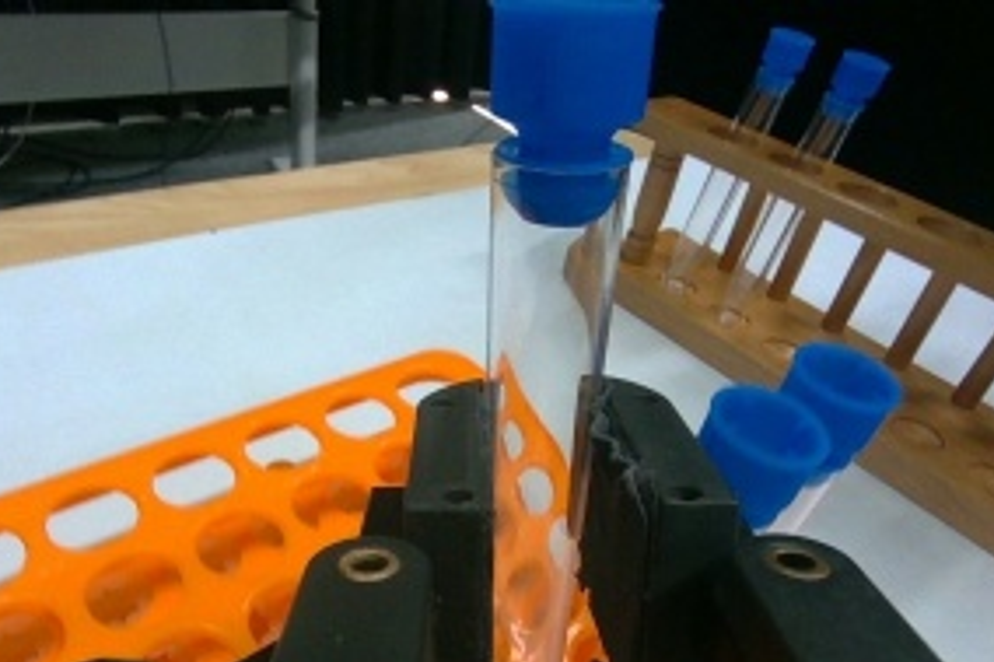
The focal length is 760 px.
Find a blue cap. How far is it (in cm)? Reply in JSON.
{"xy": [761, 436], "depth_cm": 10.2}
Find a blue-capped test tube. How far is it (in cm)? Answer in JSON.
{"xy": [789, 47], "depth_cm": 27.7}
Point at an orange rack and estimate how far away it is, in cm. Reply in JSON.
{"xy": [134, 562], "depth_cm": 15.4}
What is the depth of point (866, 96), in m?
0.267
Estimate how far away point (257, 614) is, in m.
0.150
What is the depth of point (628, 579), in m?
0.078
